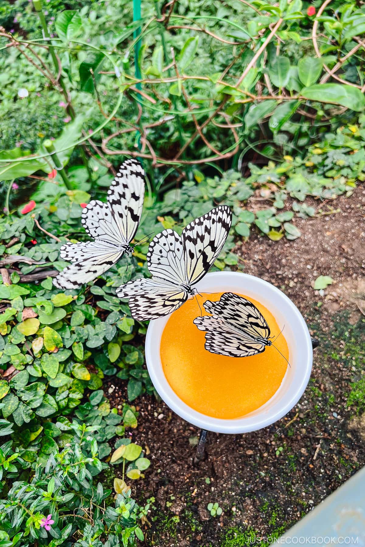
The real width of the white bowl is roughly 117 mm.
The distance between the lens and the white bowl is 331 mm.
